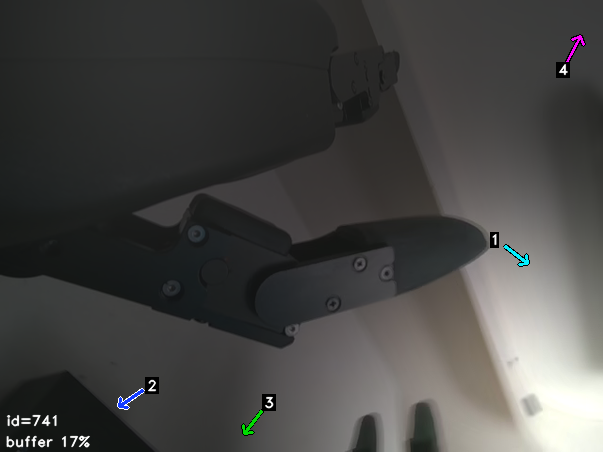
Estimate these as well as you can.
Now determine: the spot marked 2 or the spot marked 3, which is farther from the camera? the spot marked 3
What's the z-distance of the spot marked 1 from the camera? about 443 mm
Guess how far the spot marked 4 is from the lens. about 318 mm
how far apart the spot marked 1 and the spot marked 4 about 247 mm
